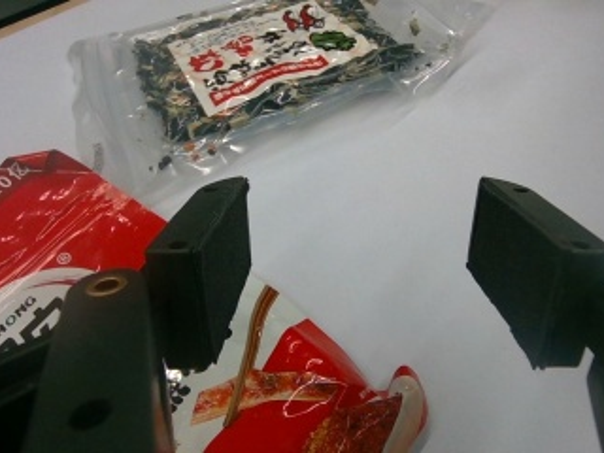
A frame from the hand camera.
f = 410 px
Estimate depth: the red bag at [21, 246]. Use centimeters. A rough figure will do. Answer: 19 cm
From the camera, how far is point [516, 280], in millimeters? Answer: 87 mm
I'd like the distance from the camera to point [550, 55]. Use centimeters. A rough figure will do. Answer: 27 cm
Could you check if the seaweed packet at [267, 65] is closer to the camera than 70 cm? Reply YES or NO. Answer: YES
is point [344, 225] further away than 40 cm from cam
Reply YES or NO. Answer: NO
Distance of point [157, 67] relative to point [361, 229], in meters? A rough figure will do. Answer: 0.19 m
